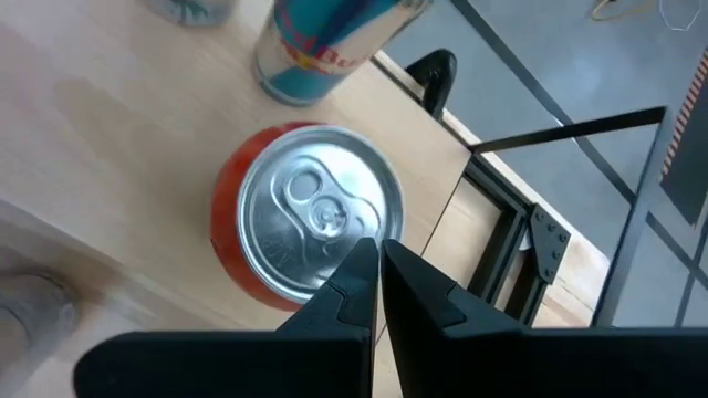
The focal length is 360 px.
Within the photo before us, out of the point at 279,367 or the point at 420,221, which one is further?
the point at 420,221

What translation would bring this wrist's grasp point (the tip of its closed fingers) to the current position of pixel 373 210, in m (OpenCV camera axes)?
(-0.003, -0.013, 0.020)

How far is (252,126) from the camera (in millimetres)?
221

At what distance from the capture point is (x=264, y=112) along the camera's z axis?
8.85 inches

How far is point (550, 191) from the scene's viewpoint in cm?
168.7

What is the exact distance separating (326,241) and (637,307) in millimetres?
2468

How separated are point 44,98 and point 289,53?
0.417ft

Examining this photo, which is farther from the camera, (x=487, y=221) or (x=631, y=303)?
(x=631, y=303)

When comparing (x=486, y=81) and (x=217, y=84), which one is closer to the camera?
(x=217, y=84)

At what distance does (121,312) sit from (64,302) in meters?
0.036

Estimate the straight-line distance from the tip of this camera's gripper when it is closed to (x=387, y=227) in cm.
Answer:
2.2

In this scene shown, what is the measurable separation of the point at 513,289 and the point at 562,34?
186.9cm

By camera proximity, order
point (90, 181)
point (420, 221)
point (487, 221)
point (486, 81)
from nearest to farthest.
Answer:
point (90, 181) < point (420, 221) < point (487, 221) < point (486, 81)

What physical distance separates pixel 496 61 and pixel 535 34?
0.312 metres

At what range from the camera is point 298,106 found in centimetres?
23.1

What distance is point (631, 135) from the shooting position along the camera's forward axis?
6.435 ft

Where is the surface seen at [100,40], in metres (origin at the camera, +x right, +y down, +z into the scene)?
(-0.134, -0.083, 0.190)

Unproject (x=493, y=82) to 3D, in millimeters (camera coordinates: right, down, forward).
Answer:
(620, -492, 1550)

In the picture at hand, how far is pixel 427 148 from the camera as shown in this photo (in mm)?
276

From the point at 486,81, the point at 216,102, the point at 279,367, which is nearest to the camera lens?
the point at 279,367

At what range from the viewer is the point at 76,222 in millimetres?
182

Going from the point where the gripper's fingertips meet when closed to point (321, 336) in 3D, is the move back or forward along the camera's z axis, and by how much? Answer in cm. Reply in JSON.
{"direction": "back", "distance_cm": 7.5}

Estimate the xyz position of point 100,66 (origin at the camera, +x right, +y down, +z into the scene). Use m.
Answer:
(-0.134, -0.069, 0.189)

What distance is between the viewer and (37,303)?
16.7 centimetres

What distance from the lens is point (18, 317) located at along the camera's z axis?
0.486 ft

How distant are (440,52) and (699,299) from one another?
2842mm

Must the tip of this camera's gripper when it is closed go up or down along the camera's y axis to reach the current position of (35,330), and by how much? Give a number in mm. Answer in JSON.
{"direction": "down", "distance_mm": 41}
